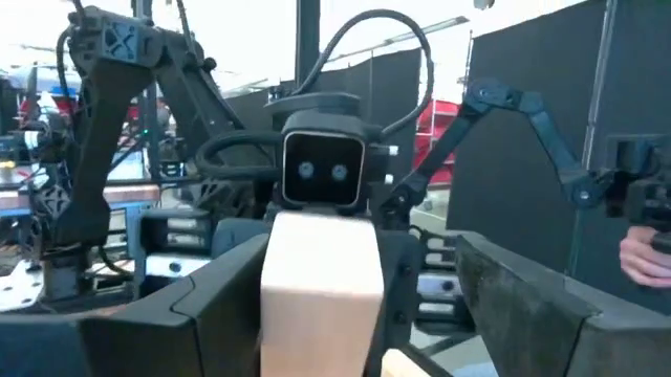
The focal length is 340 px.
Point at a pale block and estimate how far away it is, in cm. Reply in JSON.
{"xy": [322, 283], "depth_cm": 8.1}
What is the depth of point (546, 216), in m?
1.443
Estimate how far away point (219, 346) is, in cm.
7.1
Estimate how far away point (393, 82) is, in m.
2.354
